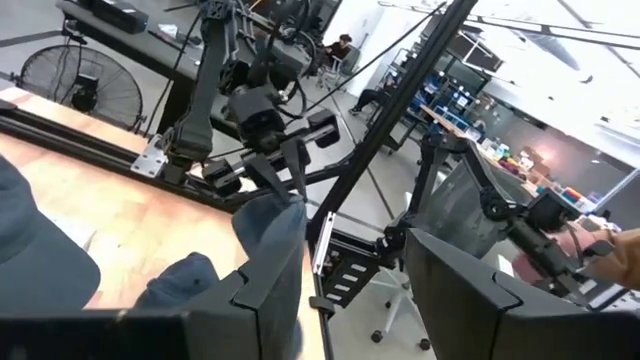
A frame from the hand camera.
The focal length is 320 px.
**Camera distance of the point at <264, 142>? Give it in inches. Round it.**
The depth is 16 in.

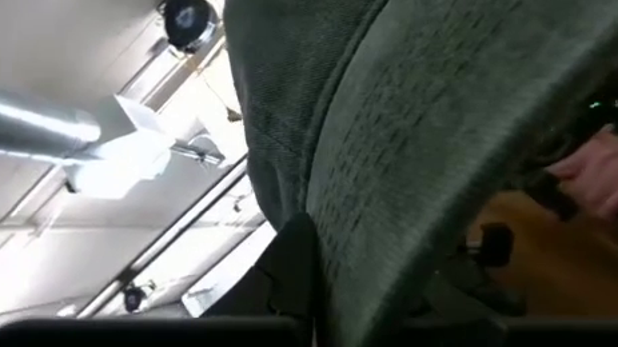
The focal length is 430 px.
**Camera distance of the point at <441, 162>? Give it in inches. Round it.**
The depth is 3 in.

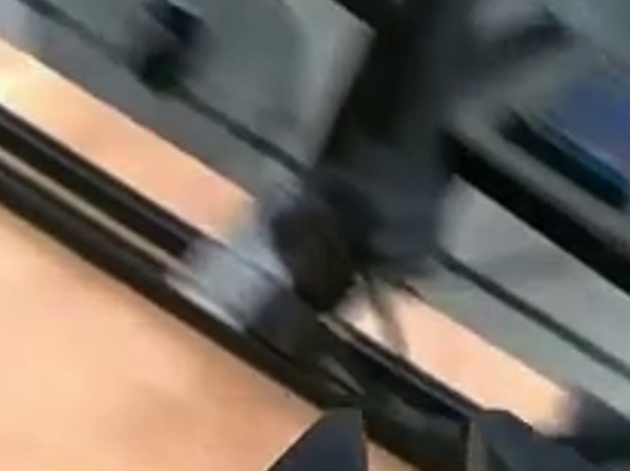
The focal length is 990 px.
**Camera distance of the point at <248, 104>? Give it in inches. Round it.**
The depth is 84 in.

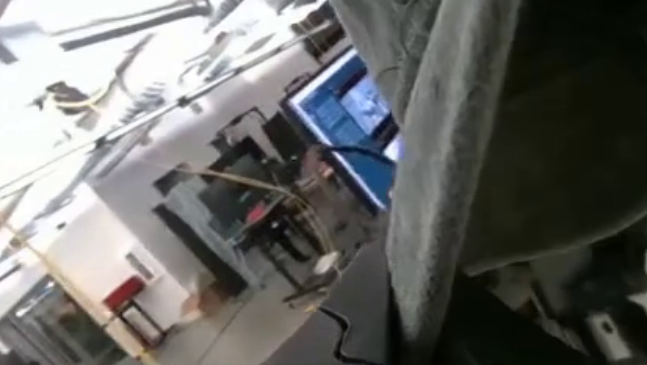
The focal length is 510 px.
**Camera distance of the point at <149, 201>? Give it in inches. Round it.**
The depth is 193 in.

